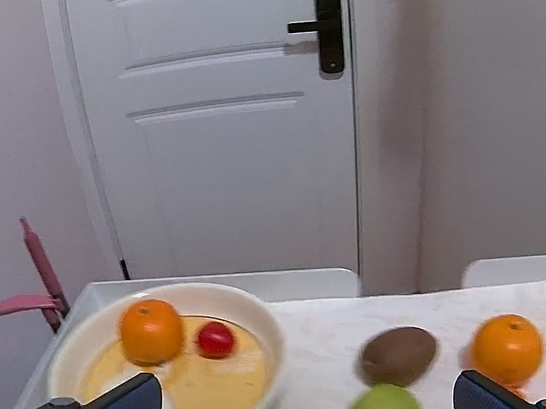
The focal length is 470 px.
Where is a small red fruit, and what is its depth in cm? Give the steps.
Position in the image: (214, 341)
Edges: (196, 340), (234, 340)
Size in the image = 234 - 196 = 38 px
True size ≈ 3.3 cm
Depth = focal length · true size / size in the image = 470 · 3.3 / 38 = 40.8 cm
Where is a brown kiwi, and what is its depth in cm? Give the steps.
Position in the image: (398, 355)
Edges: (360, 355), (435, 355)
Size in the image = 435 - 360 = 75 px
True size ≈ 6.0 cm
Depth = focal length · true size / size in the image = 470 · 6.0 / 75 = 37.6 cm
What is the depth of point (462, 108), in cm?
89.6
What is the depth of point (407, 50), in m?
1.113
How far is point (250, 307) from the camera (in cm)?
41.7
